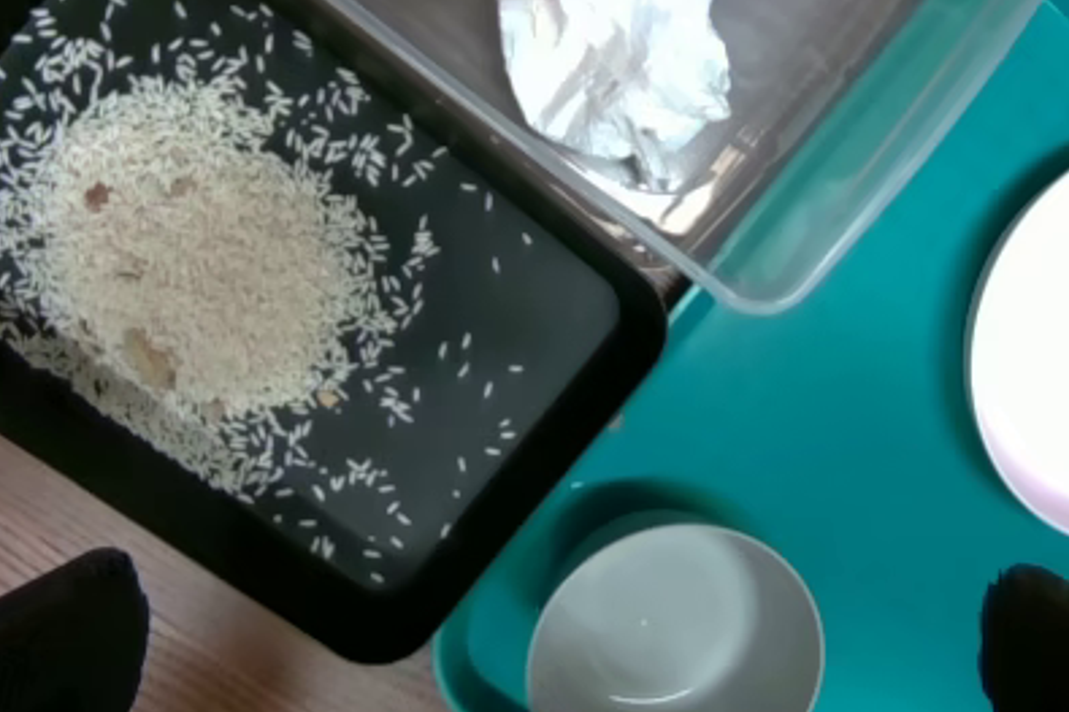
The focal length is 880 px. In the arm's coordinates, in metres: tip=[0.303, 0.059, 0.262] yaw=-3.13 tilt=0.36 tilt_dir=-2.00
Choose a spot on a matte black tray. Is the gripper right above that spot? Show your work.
Matte black tray: pixel (515, 301)
Spot straight below the gripper: (461, 287)
Gap right in the picture ≈ 0.023 m
Gap up in the picture ≈ -0.005 m
Picture right, in the arm's axes = (cos(yaw), sin(yaw)) = (cos(-3.13), sin(-3.13)) = (-1.000, -0.012)
Picture up, in the arm's axes = (-sin(yaw), cos(yaw)) = (0.012, -1.000)
Move = gap right × picture right + gap up × picture up = 0.023 × (-1.000, -0.012) + (-0.005) × (0.012, -1.000) = (-0.023, 0.005) m
New position = tip + move = (0.303, 0.059) + (-0.023, 0.005) = (0.280, 0.064) m
Length of the move = √((-0.023)² + 0.005²) = 0.024 m
Lined up (within 0.02 m)? 0.024 ≥ 0.02, so no
